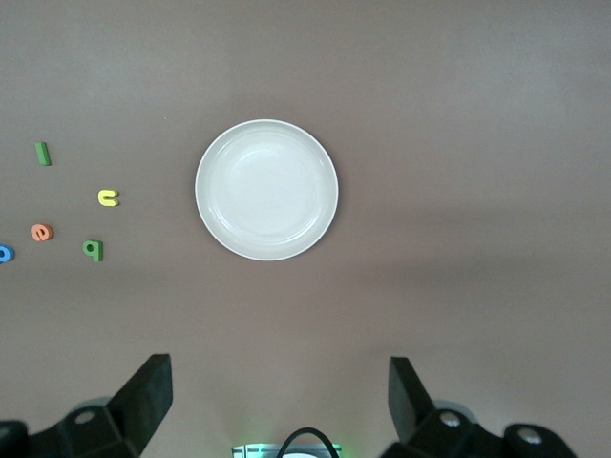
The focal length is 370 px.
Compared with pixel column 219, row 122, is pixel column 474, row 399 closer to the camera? no
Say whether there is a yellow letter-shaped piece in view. Yes, there is a yellow letter-shaped piece on the left side.
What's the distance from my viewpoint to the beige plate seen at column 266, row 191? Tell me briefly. It's about 534 mm away.
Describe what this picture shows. A white plate sits on a plain greyish-brown surface with several colourful letter-shaped pieces to its left, while black gripper parts and a partly visible object with a dark curved band appear along the bottom edge.
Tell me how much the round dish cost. Can't tell from the photo.
